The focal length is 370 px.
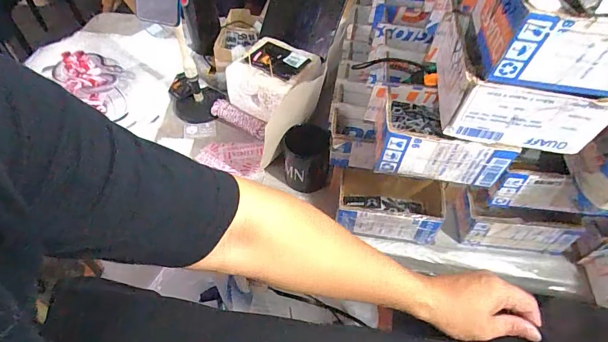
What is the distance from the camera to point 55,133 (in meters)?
0.200

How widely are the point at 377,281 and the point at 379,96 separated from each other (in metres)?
0.255

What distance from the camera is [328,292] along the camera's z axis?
371 mm

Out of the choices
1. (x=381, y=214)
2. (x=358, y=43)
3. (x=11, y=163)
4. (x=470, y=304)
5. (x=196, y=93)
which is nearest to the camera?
(x=11, y=163)

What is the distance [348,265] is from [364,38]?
544 mm

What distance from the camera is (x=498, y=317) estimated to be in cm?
40.5

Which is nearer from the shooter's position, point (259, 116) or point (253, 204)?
point (253, 204)

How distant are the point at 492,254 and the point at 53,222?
1.965 ft

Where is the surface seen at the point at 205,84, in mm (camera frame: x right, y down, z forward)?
(-229, -200, 854)

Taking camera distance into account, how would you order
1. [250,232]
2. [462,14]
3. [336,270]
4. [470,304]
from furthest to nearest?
[462,14], [470,304], [336,270], [250,232]

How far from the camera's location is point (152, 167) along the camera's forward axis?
0.260 m

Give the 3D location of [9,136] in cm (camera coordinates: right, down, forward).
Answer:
(-14.7, -1.7, 18.0)

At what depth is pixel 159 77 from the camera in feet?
2.933

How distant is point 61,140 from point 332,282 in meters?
0.258

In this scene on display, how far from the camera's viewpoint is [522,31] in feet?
1.070

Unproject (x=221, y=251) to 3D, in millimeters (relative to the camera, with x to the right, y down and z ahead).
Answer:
(-69, 68, 309)

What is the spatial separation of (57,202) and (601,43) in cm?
42.6

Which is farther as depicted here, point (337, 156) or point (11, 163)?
point (337, 156)

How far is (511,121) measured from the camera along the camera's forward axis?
41.1cm

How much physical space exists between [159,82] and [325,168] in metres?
0.500

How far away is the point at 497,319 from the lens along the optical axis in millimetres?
405

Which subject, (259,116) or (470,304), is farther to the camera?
(259,116)

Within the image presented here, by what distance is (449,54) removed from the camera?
1.450 ft
